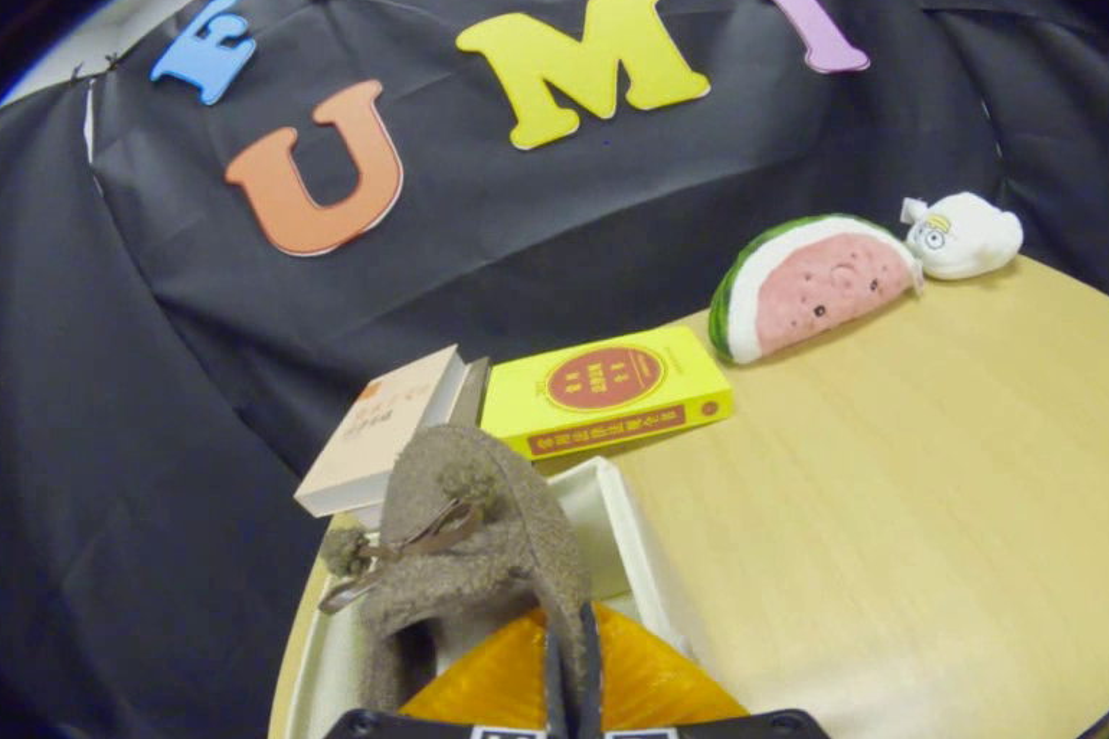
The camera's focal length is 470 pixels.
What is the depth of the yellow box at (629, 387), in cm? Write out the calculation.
True size ≈ 27.0 cm
Opposite edges: (481, 419), (719, 368)
Size in the image = sqrt((719 - 481)^2 + (419 - 368)^2) = 243 px
Distance = focal length * true size / size in the image = 470 * 27.0 / 243 = 52.2 cm
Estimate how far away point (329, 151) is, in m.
0.588
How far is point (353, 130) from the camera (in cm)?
57.6
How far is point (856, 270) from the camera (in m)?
0.473
